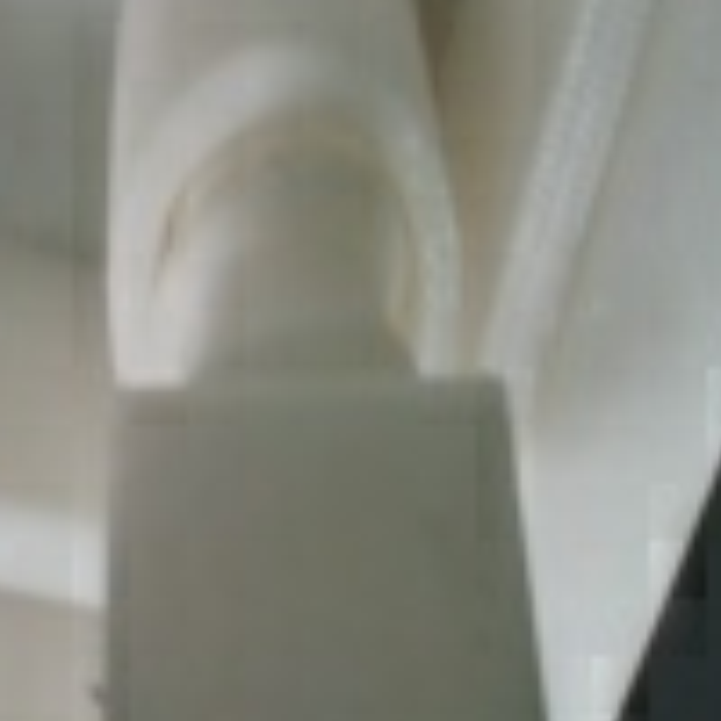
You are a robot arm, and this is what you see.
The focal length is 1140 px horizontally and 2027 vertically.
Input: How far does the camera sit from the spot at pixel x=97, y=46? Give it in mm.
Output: It's 125 millimetres away.
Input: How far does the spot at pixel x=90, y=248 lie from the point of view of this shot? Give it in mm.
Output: Close to 135 millimetres.
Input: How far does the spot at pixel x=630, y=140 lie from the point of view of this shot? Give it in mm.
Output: It's 112 millimetres away.
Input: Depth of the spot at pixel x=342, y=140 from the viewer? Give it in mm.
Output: The camera is 94 millimetres from the spot at pixel x=342, y=140.
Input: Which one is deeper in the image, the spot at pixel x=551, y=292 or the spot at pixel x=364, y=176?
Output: It would be the spot at pixel x=551, y=292.
